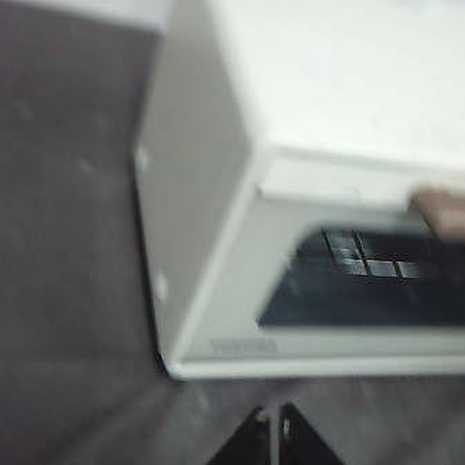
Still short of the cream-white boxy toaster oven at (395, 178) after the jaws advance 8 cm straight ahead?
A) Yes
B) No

A

